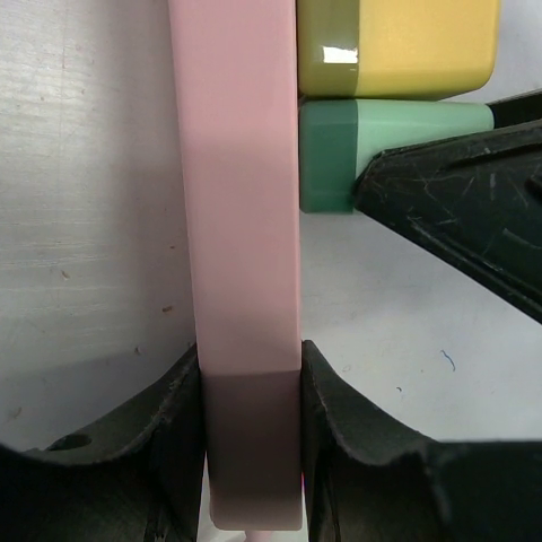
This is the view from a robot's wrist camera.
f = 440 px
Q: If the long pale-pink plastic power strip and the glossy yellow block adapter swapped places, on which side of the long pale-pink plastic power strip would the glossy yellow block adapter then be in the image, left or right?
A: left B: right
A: A
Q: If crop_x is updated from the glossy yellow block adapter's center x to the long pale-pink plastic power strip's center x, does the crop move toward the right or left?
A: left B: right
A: A
